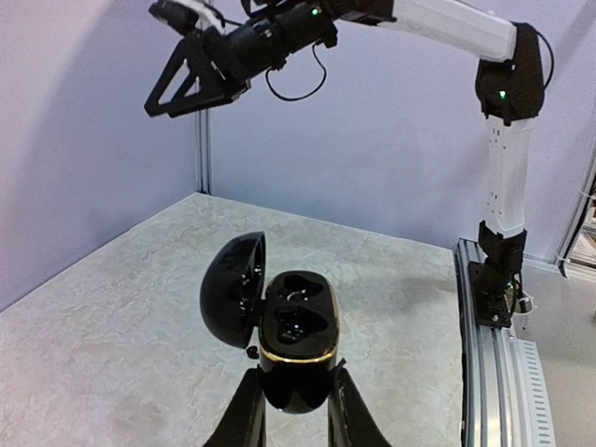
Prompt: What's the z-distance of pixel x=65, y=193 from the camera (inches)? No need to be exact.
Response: 19

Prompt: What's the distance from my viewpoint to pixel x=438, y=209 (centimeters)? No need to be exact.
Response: 71

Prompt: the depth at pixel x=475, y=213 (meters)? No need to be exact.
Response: 0.68

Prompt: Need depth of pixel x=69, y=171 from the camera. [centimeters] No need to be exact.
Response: 49

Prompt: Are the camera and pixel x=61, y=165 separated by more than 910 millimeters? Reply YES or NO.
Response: NO

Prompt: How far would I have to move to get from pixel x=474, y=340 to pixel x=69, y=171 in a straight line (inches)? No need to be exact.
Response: 30

